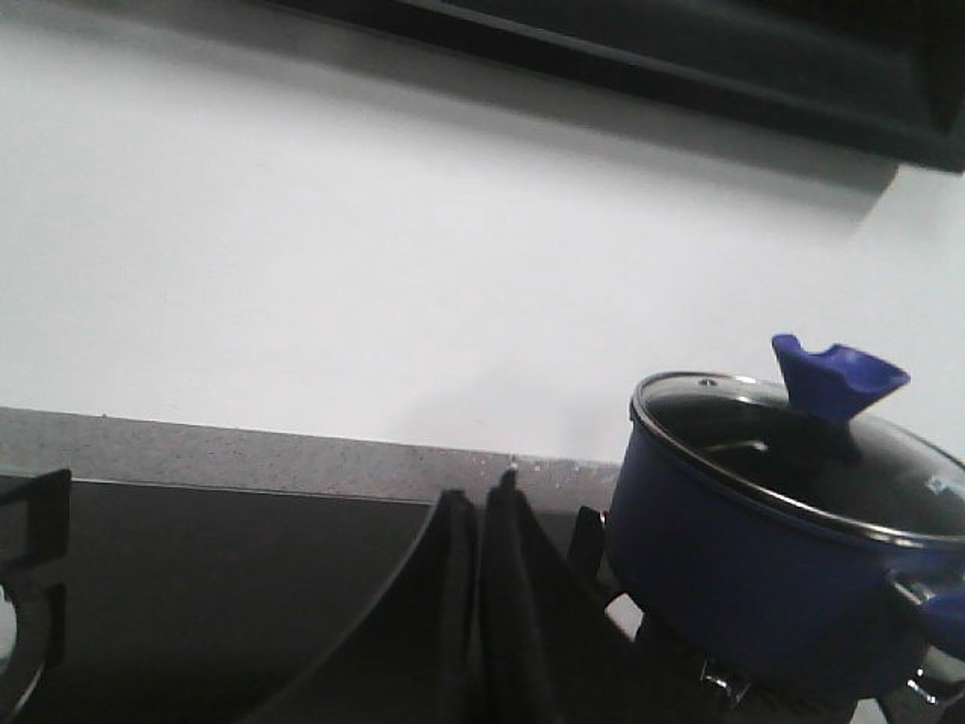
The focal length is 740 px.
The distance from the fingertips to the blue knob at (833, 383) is 266 millimetres.
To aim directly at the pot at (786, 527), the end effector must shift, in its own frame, down.
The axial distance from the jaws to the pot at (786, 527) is 150 millimetres.
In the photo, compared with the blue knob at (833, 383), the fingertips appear lower.
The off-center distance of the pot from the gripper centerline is 122 millimetres right.
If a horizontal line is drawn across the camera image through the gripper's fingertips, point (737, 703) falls below it.
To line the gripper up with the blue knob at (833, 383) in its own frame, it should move 158 millimetres right and 66 millimetres down.
